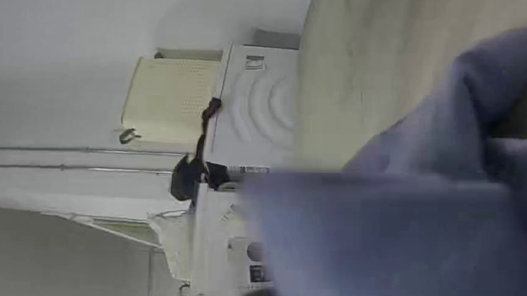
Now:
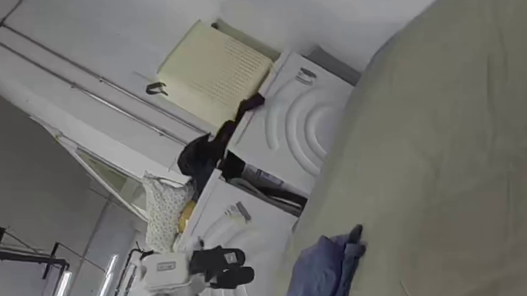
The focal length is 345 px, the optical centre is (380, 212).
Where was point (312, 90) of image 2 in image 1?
[265, 72]
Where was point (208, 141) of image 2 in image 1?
[189, 161]
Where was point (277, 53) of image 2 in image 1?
[220, 53]
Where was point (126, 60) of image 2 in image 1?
[99, 123]
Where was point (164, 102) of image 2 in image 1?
[146, 144]
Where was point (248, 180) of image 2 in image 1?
[235, 181]
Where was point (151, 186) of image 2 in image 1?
[156, 224]
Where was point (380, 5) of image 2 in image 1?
out of view
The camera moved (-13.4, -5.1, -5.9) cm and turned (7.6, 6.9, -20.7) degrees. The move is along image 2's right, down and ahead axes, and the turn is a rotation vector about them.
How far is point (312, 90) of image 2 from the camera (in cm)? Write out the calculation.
In image 1: (265, 72)
Lens distortion: too large to triangulate
Estimated depth ≈ 135.7 cm
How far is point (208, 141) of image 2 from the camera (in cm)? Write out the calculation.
In image 1: (189, 161)
Lens distortion: too large to triangulate
Estimated depth ≈ 124.6 cm
